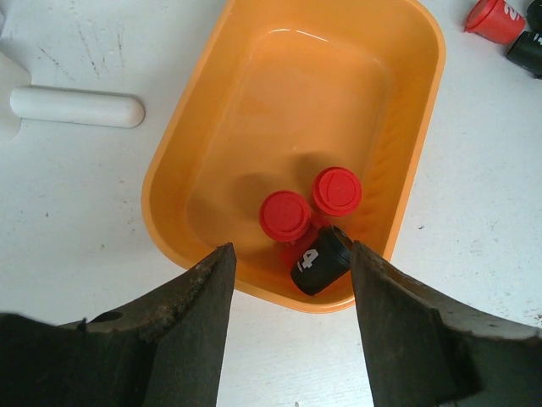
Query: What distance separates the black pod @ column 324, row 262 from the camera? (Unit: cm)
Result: Maybe 21.3 centimeters.
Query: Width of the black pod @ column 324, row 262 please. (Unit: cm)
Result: 2.8 centimeters
